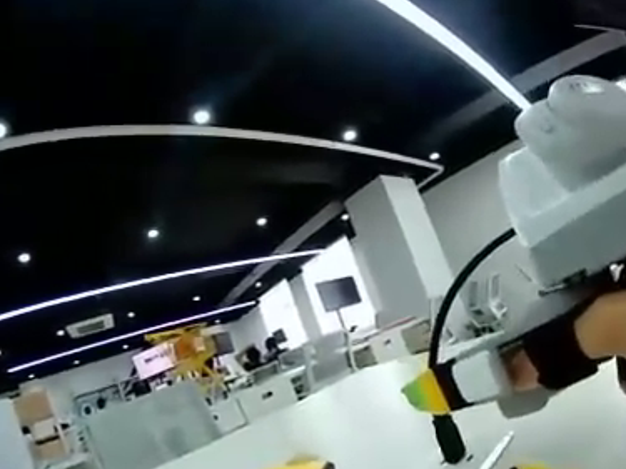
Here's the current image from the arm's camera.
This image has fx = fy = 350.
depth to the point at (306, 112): 3.2 m.
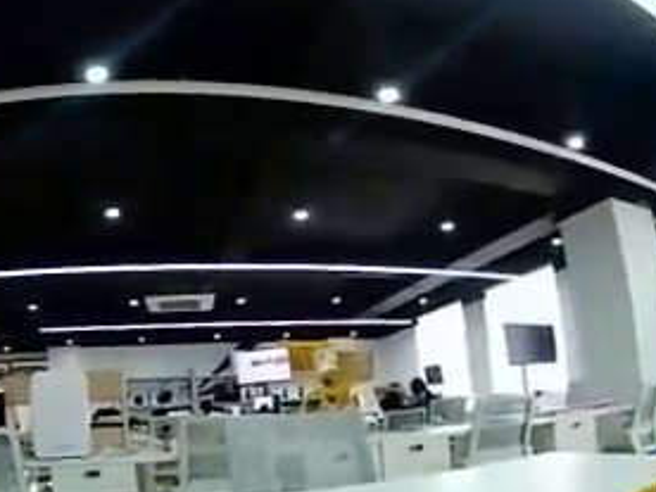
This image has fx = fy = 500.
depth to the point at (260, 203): 4.4 m.
